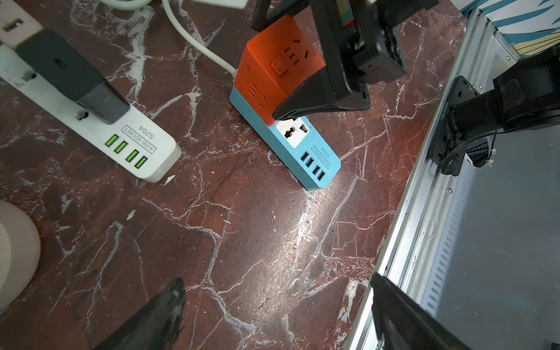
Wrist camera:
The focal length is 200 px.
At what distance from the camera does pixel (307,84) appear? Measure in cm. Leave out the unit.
14.0
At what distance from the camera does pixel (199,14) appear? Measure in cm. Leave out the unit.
26.0
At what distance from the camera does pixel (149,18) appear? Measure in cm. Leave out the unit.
24.0
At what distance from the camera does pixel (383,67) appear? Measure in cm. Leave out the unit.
11.9
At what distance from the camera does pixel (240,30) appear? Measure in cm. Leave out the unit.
27.5
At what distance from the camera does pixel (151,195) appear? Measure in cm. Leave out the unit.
21.6
